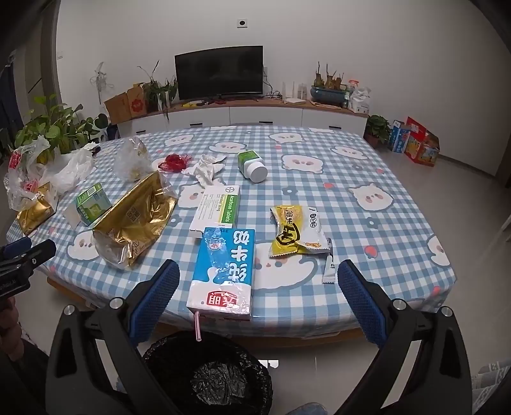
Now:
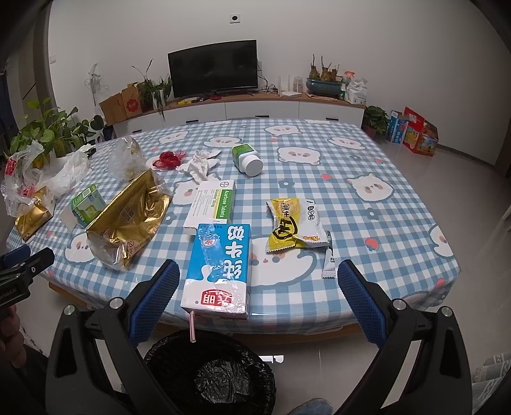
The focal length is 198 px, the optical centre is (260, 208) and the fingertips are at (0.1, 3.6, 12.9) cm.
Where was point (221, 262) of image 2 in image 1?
[227, 265]
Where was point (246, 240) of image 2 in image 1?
[251, 245]
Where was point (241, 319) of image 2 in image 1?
[244, 320]
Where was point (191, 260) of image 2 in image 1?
[197, 262]
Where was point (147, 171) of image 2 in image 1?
[154, 173]
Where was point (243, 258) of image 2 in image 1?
[248, 262]
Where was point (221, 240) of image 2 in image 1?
[227, 244]
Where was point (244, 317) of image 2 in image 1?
[247, 318]
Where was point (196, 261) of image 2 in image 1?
[202, 263]
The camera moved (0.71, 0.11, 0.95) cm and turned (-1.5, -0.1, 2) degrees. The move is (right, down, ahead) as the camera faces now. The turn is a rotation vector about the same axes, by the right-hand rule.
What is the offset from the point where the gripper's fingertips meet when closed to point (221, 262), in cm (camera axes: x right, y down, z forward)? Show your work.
Match in image 1: (227, 265)
Lens distortion: small
With the camera's turn undone = (227, 265) rotated by (1.5, 0.1, -2) degrees = (229, 261)
Shift in x = 229 − 221 = 8 px, too small to triangulate
Estimated depth ≈ 19.9 cm
Right of the camera ≈ -4.1 cm
Down from the camera ≈ 5.7 cm
From the fingertips = (right, down, depth) − fingertips = (-4.1, 5.7, 19.9) − (0.1, 3.6, 12.9) = (-4.2, 2.1, 7.0) cm
Between the fingers? no
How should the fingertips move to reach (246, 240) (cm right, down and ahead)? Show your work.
Match in image 1: (251, 245)
Lens distortion: small
With the camera's turn undone = (251, 245) rotated by (1.5, 0.1, -2) degrees = (253, 240)
Shift in x = 253 − 246 = 7 px, too small to triangulate
Estimated depth ≈ 21.7 cm
Right of the camera = (x − centre x) × depth / focal length = (246 − 260) × 21.7 / 198 = -1.5 cm
Down from the camera = (y − centre y) × depth / focal length = (240 − 208) × 21.7 / 198 = 3.5 cm
From the fingertips = (right, down, depth) − fingertips = (-1.5, 3.5, 21.7) − (0.1, 3.6, 12.9) = (-1.6, -0.1, 8.8) cm
Between the fingers? no
